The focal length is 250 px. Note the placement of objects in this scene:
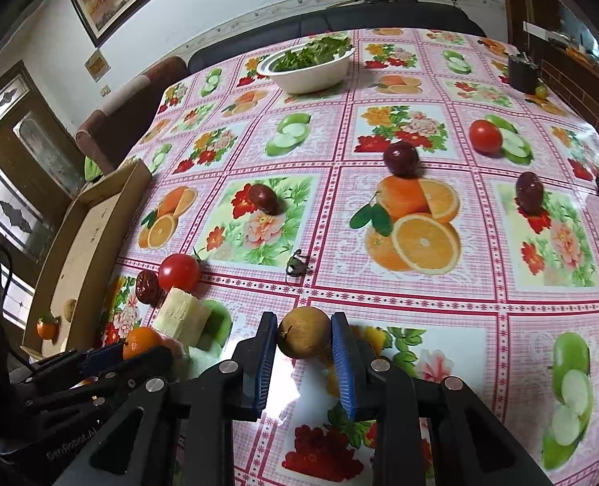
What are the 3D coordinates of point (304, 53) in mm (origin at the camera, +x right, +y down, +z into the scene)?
(7, -298, 305)

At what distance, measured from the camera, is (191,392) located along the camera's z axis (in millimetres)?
63

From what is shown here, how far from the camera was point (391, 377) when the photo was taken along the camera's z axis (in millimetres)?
67

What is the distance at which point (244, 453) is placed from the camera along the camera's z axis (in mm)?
99

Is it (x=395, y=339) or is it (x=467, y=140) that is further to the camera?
(x=467, y=140)

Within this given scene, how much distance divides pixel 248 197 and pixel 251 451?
19.8 centimetres

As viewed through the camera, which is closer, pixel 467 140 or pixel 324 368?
pixel 324 368

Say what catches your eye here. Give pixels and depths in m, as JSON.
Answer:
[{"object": "small dark stem", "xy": [298, 265], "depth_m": 0.160}, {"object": "small brown longan-like fruit", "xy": [304, 331], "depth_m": 0.107}]

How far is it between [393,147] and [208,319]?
189mm

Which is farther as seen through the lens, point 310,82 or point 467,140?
point 310,82

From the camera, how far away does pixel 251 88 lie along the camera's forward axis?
0.394 m

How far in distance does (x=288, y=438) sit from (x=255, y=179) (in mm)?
214

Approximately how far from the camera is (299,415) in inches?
4.27

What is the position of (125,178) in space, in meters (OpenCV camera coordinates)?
(-0.278, -0.107, 0.317)

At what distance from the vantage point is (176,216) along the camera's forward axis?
0.242 metres

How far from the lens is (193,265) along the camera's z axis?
0.558 ft

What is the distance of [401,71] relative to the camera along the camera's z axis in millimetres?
303

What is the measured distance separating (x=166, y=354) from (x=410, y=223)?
7.31 inches
